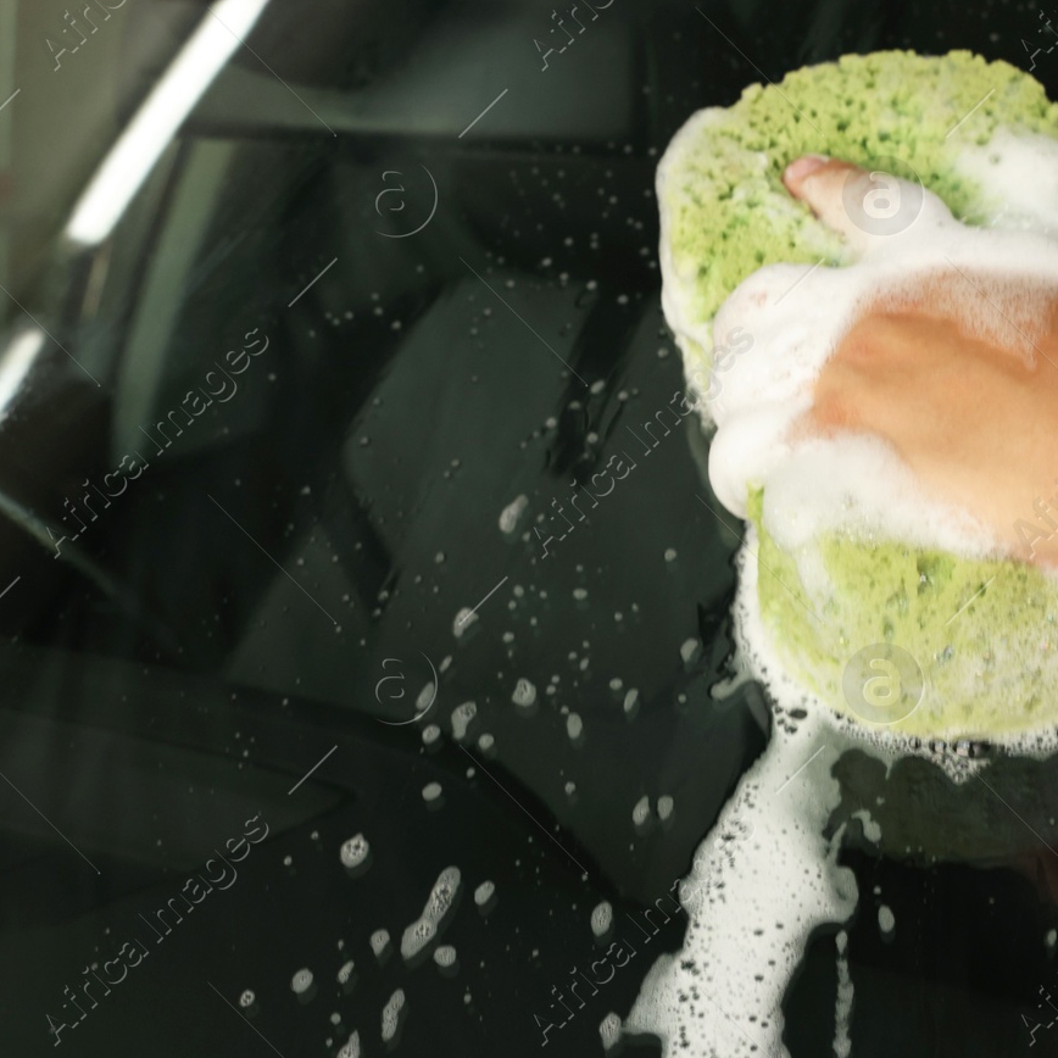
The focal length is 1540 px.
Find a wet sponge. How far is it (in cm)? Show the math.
Position in the image: (844, 126)
Edge pixels: (668, 232), (1023, 72)
Apparent size = sqrt((1023 - 668)^2 + (232 - 72)^2) = 389 px
Actual size ≈ 12.2 cm
Depth = focal length * actual size / apparent size = 1540 * 12.2 / 389 = 48.3 cm
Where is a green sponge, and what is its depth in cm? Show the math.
Position in the image: (863, 579)
Edge pixels: (798, 76), (968, 730)
Apparent size = sqrt((968 - 798)^2 + (730 - 76)^2) = 676 px
Actual size ≈ 19.4 cm
Depth = focal length * actual size / apparent size = 1540 * 19.4 / 676 = 44.2 cm
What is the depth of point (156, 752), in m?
0.453
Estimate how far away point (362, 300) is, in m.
0.502
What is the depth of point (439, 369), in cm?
49.4
